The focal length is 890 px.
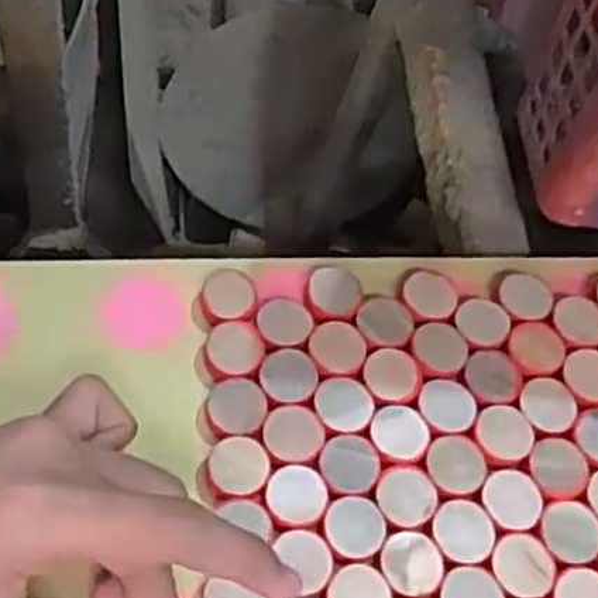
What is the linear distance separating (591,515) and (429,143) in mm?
209

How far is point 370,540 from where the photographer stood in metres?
0.312

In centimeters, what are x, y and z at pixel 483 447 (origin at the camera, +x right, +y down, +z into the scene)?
(6.7, 5.4, 33.5)

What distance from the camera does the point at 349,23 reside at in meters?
1.127

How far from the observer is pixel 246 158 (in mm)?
1074

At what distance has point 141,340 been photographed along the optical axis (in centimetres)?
34.6

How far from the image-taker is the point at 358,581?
0.305 metres

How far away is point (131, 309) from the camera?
350 millimetres

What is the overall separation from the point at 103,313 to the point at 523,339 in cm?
16.6

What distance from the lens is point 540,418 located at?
0.344m

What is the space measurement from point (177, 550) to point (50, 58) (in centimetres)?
47.2

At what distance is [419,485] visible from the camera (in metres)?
0.323

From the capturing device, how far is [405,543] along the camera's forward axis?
0.313 meters

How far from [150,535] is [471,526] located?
130 millimetres

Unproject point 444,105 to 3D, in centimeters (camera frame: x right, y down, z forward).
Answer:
(7.3, -9.9, 46.2)

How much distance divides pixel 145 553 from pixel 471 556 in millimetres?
127

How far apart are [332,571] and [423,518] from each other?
1.52 inches

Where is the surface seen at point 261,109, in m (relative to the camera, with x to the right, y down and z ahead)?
(-0.050, -0.243, 1.140)
